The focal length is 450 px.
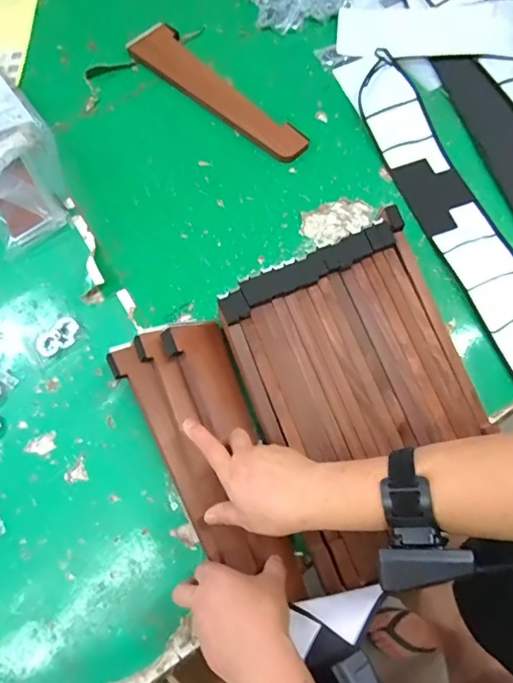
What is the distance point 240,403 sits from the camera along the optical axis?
54.5 cm

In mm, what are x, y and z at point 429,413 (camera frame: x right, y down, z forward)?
(202, 85, 522)

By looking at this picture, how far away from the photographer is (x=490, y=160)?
696 millimetres

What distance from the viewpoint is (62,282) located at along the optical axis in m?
0.620

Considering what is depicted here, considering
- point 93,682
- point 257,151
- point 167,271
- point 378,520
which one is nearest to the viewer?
point 378,520

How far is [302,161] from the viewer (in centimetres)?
69.4

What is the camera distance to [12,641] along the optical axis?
0.485 m

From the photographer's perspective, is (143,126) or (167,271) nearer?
(167,271)

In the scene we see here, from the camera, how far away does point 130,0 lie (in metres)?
0.803

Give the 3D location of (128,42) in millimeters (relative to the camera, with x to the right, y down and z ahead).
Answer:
(-215, -501, 747)

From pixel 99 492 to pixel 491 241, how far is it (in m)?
0.626

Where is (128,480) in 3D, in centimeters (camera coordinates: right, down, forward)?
(-15.5, 16.8, 53.9)

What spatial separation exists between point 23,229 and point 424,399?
593 mm

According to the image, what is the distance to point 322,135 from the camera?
2.327ft

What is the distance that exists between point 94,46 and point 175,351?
60.3 centimetres

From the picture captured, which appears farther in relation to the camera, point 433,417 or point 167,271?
point 167,271

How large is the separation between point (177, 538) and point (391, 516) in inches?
10.87

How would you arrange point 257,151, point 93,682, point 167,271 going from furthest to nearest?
1. point 257,151
2. point 167,271
3. point 93,682

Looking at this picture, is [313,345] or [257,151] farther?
[257,151]

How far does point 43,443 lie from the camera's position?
55.1 cm

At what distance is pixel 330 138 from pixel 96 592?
0.703 meters

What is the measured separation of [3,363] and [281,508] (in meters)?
0.417

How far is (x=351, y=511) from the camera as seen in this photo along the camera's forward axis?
1.167 ft
